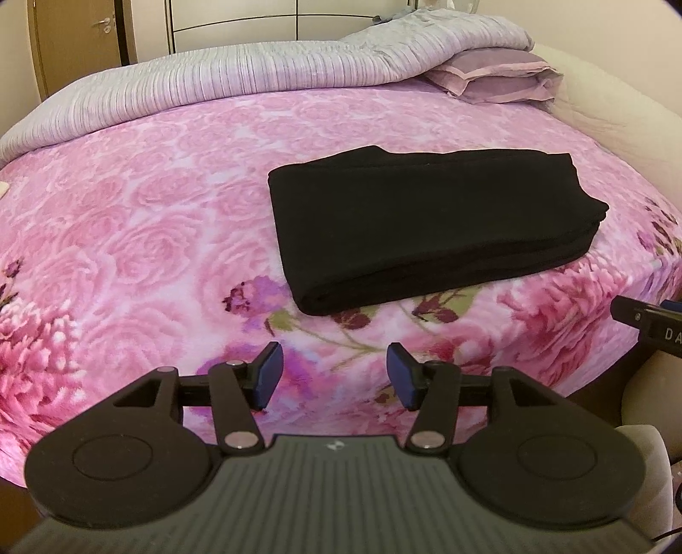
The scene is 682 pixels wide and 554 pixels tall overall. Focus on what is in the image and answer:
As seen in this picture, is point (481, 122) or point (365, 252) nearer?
point (365, 252)

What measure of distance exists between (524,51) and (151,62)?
53.42 inches

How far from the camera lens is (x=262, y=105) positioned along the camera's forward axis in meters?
0.676

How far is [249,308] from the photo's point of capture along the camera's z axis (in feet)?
0.787

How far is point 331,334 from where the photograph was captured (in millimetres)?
227

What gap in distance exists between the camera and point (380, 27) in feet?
3.322

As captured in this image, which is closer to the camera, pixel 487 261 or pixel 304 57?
pixel 487 261

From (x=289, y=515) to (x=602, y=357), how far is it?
59.5 cm

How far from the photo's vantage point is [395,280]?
0.793 feet

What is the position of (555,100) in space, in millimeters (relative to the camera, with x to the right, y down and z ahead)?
(792, -630, 815)

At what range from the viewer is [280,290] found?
25.4cm

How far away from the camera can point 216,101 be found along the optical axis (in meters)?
0.715

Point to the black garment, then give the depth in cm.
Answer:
(431,230), 28.8 cm

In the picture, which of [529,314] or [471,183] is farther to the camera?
[471,183]

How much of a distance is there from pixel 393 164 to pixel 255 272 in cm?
22.5

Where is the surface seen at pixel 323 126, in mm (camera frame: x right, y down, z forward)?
(-25, -289, 573)

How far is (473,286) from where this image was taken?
0.262 metres

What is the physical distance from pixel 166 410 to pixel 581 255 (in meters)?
0.417
